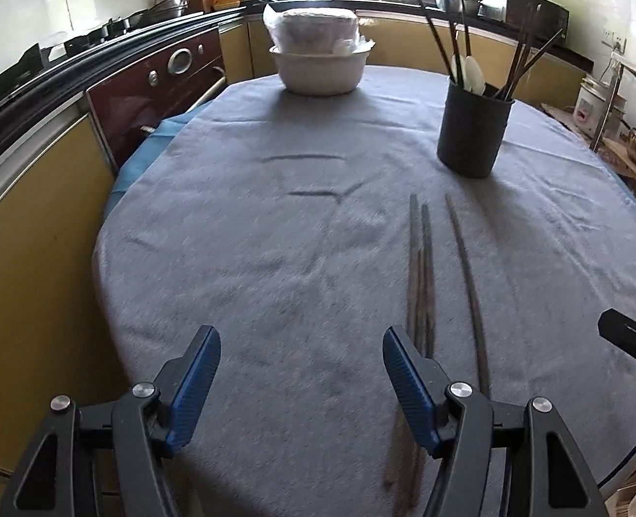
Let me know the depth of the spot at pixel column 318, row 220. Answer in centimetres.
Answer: I'd say 26.1 centimetres.
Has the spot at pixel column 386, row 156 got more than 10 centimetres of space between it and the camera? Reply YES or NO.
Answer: YES
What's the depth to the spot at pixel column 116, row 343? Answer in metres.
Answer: Its depth is about 0.184 metres.
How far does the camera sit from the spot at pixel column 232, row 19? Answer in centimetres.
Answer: Close to 73.7 centimetres.
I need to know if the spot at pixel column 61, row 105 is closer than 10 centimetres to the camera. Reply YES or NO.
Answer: NO
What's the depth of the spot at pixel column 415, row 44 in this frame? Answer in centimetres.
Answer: Approximately 93.8 centimetres.
